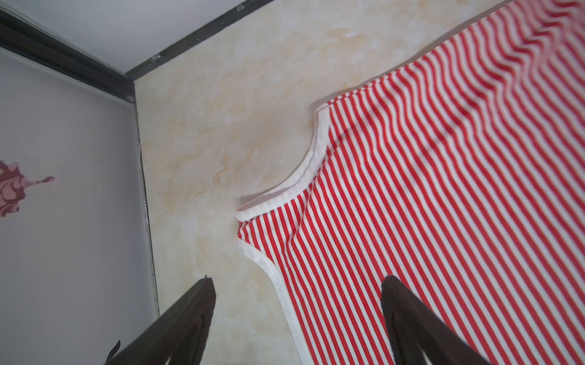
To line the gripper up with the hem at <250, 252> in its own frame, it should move 54mm left and 106mm down.
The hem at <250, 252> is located 173mm from the end effector's fingertips.
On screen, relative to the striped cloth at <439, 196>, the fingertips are lower.
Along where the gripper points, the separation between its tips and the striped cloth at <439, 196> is 111mm.
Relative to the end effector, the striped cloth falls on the right.
